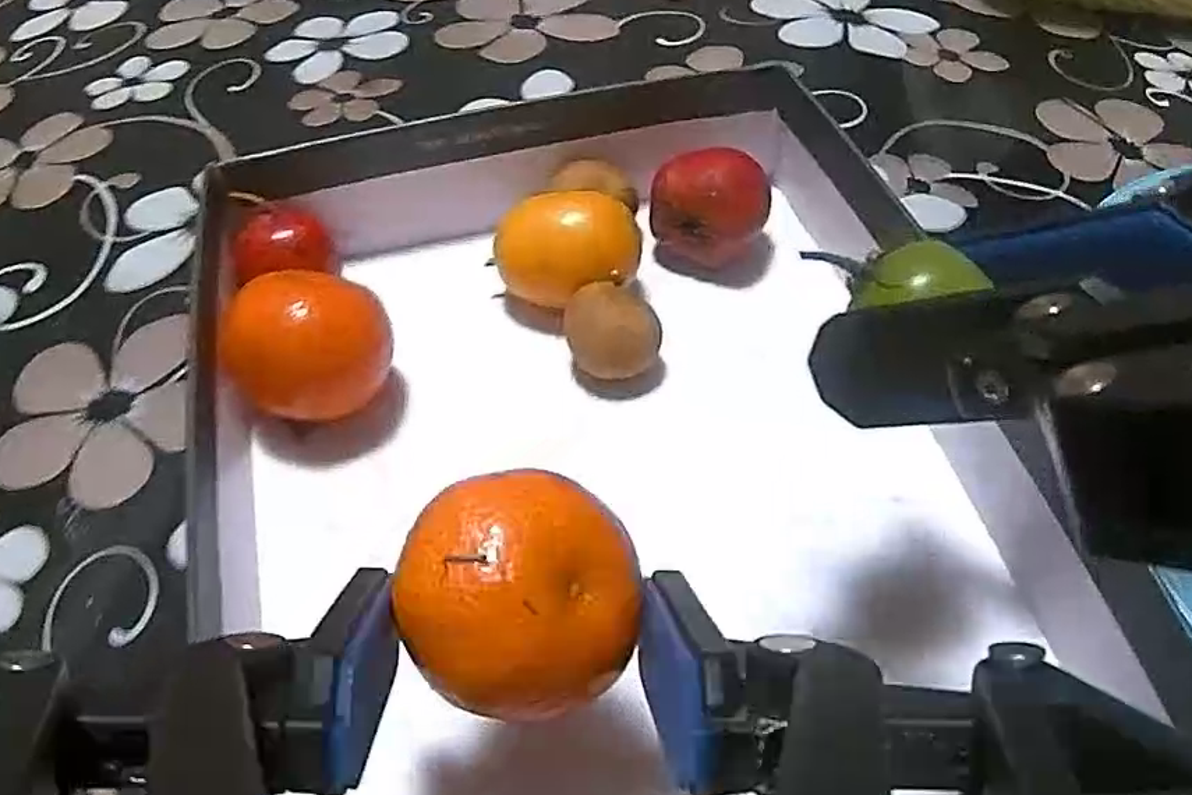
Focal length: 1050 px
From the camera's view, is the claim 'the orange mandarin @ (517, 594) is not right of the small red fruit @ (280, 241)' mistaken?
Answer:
yes
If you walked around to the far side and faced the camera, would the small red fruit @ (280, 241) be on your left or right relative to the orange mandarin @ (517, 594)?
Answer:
right
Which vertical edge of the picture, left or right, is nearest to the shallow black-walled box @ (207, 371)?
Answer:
left
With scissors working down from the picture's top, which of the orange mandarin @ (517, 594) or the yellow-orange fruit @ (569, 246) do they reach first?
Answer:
the yellow-orange fruit
